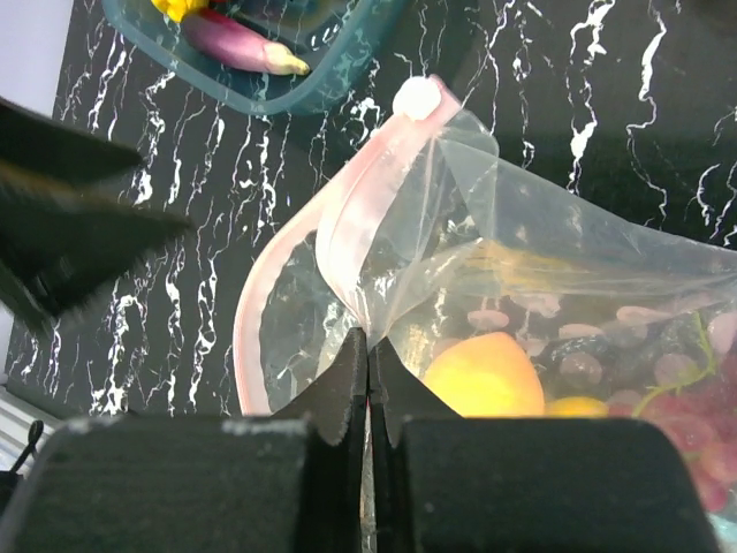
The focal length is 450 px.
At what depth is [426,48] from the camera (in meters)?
0.40

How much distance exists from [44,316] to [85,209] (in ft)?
0.16

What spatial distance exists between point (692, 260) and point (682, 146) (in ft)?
0.26

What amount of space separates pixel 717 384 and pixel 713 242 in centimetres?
9.1

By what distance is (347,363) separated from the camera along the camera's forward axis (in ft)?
0.37

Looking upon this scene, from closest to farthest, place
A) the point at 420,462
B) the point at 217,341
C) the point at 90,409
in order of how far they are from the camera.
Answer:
the point at 420,462
the point at 217,341
the point at 90,409

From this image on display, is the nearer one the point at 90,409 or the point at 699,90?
the point at 699,90

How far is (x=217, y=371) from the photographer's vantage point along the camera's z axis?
1.542 feet

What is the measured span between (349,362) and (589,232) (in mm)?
271

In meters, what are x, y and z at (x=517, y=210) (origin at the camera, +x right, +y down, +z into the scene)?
(0.110, -0.054, 0.342)

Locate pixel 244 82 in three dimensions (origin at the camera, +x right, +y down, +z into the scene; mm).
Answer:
(-140, -217, 488)

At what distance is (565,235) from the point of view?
32.9 cm

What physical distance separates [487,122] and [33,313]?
0.33 metres

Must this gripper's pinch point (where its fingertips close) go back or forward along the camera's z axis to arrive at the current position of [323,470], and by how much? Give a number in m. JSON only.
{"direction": "back", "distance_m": 0.104}

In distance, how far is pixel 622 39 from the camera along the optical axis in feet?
1.07

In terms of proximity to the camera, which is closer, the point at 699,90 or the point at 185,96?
the point at 699,90

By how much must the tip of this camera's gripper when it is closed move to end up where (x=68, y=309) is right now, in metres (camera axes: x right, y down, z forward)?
(-0.139, -0.006, 0.057)

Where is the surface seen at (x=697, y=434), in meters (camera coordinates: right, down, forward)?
(0.196, 0.093, 0.270)

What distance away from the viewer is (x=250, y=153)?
475 millimetres

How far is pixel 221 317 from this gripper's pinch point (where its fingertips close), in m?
0.36

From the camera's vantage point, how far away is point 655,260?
0.30 metres

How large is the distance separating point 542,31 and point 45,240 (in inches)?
14.37

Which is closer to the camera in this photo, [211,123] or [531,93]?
[531,93]

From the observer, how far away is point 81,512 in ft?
0.10

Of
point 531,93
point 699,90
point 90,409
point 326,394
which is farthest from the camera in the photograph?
point 90,409

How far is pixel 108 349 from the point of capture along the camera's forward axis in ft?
1.80

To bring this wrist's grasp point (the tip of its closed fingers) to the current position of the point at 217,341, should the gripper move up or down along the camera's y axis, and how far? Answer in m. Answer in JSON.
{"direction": "down", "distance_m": 0.044}
